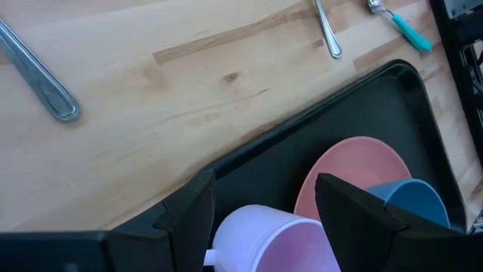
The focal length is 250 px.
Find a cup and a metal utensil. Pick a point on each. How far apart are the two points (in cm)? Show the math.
Cup: pixel (269, 240), depth ≈ 15.9 cm
Metal utensil: pixel (57, 100), depth ≈ 19.2 cm
Offset in the image plane ≈ 19.0 cm
Depth offset = 19.2 - 15.9 = 3.3 cm
Distance = sqrt(offset in the image plane^2 + depth offset^2) = sqrt(19.0^2 + 3.3^2) = 19.3 cm
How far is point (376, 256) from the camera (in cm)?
6.5
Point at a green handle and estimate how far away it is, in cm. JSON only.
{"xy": [419, 41], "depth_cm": 42.6}
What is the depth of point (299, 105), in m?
0.306
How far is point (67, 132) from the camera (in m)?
0.195
